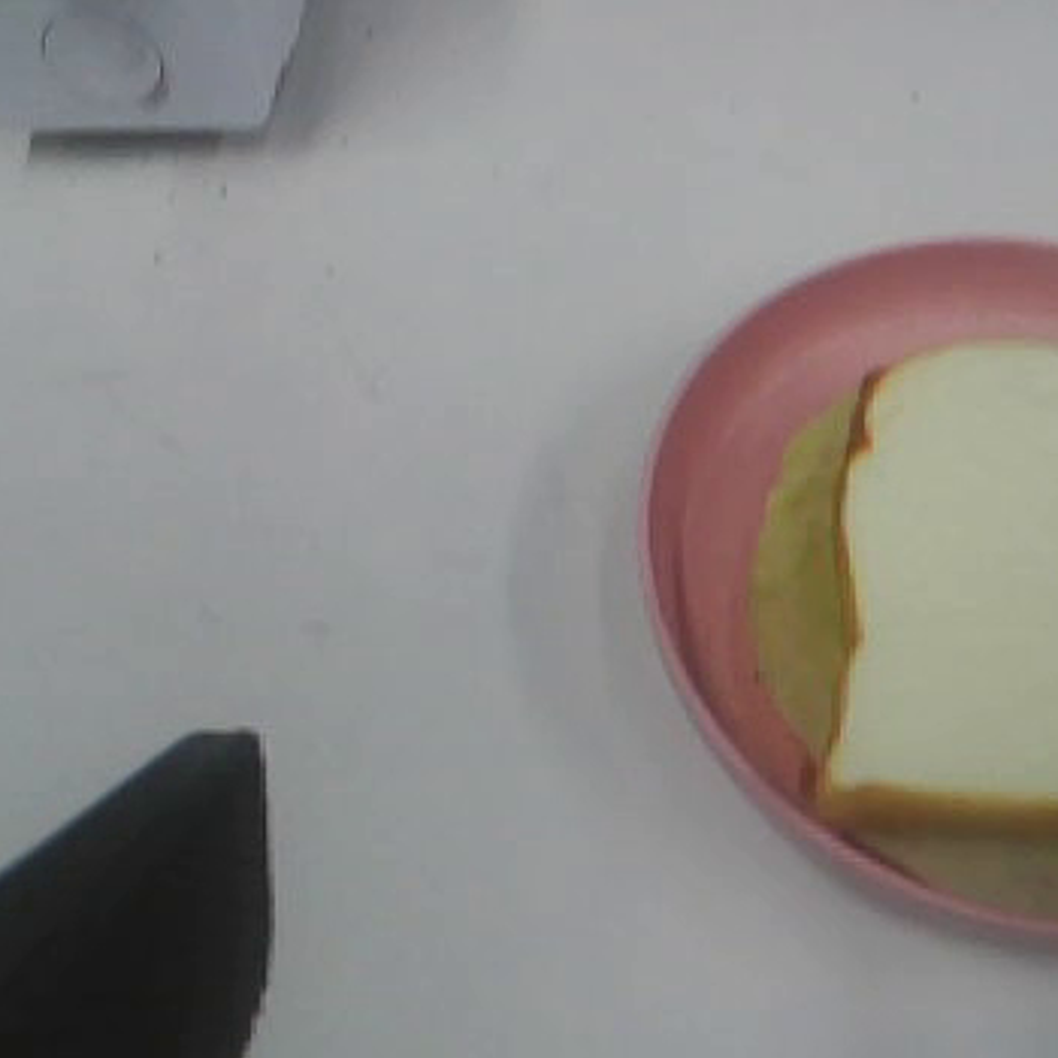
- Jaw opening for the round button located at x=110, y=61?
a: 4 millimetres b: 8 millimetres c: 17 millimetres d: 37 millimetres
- d
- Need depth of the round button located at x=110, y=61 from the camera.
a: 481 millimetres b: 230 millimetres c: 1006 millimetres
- a
